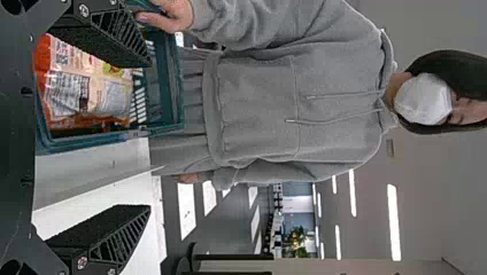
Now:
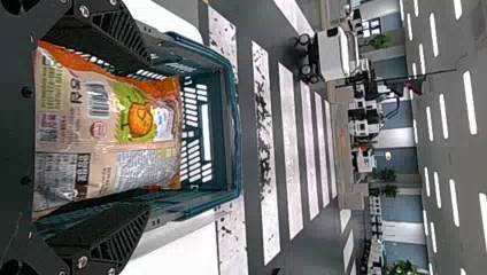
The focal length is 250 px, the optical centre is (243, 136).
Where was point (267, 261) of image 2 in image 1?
[184, 236]
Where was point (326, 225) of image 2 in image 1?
[236, 202]
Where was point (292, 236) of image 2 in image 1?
[206, 212]
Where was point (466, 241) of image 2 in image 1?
[340, 204]
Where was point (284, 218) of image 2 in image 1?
[199, 196]
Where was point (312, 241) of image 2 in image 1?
[224, 216]
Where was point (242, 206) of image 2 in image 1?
[159, 185]
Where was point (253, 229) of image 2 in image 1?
[170, 207]
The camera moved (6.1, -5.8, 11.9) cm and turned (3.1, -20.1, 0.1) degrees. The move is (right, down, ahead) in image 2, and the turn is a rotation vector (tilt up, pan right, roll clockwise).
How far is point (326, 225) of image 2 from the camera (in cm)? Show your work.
Same point in image 1: (236, 202)
Lens distortion: small
Without the rotation = (236, 202) rotated by (-3.1, 20.1, -0.1) degrees = (327, 221)
Shift in y = 221 - 225 = -4 px, too small to triangulate
Depth ≈ 475.8 cm
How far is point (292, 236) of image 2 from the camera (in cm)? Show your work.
Same point in image 1: (206, 212)
Lens distortion: small
Without the rotation = (206, 212) rotated by (-3.1, 20.1, -0.1) degrees = (295, 228)
Shift in y = 228 - 236 = -8 px, too small to triangulate
Depth ≈ 308.0 cm
